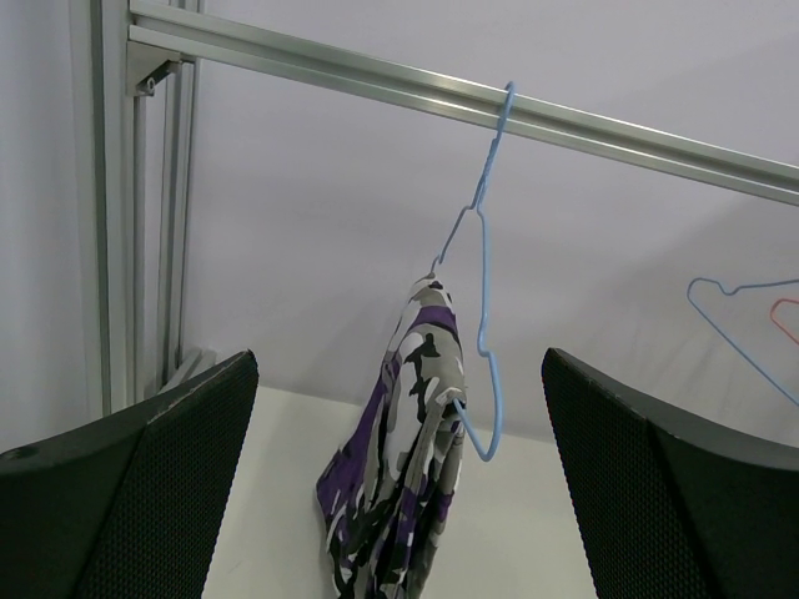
Measured against the claw, the cloth @ (387, 486) lies left.
Projected onto the approach axis, the distance from the fingertips to the cloth @ (387, 486) comes to 53 millimetres.
